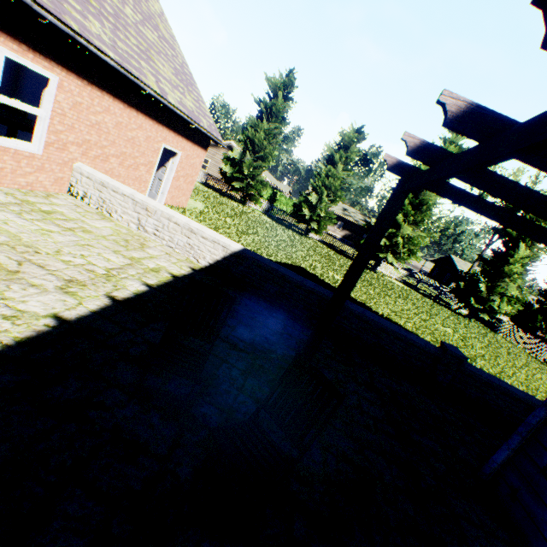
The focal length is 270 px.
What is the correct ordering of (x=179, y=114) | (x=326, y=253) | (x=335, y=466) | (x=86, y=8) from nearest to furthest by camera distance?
1. (x=335, y=466)
2. (x=86, y=8)
3. (x=179, y=114)
4. (x=326, y=253)

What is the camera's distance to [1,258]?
354 centimetres

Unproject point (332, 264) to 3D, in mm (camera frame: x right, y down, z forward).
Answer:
(3655, -552, 16828)

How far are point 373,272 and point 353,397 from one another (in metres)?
22.3

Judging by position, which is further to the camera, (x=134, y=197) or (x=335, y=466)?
(x=134, y=197)

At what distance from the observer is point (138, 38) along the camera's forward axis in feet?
25.9

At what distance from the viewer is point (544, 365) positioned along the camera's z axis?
18.9 meters

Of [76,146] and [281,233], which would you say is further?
[281,233]

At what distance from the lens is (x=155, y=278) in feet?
16.2

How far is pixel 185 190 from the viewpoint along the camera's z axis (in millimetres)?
12148

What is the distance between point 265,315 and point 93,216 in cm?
459

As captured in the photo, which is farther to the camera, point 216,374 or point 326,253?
point 326,253

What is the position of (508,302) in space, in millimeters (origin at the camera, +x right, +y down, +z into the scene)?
(20528, 2496, 23844)

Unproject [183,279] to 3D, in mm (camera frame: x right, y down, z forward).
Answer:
(-1779, 126, 5395)

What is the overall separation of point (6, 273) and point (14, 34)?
435cm

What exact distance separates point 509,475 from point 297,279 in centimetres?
448

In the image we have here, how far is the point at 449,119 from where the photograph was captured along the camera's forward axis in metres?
1.63

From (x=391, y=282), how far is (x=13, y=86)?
27.0 metres

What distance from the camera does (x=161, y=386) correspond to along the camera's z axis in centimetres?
284

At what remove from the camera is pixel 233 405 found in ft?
10.0

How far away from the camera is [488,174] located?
7.63 feet

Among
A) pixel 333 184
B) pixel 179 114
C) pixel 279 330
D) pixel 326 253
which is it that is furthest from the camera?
pixel 333 184

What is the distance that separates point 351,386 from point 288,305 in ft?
7.79
